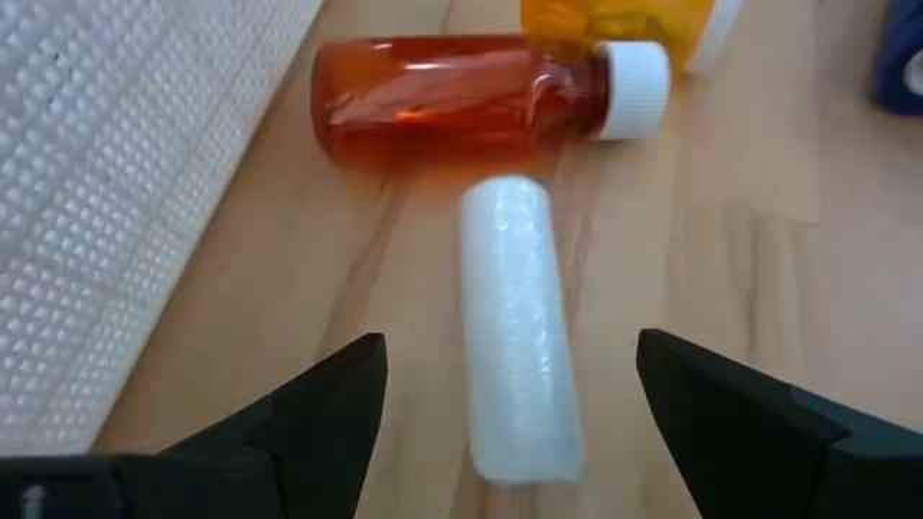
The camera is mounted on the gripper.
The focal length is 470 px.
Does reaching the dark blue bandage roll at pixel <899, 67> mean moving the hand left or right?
Right.
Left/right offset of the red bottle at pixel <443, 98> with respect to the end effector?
1.7 centimeters left.
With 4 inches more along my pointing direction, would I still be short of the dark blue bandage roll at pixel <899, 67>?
No.
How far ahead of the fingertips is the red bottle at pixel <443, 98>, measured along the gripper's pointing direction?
5.1 centimeters.
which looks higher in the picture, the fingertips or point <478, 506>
The fingertips.
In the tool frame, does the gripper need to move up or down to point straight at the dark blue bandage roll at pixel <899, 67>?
Up.
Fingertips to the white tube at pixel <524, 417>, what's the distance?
1.7 centimeters.
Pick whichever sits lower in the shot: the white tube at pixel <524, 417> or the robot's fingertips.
The white tube at pixel <524, 417>.
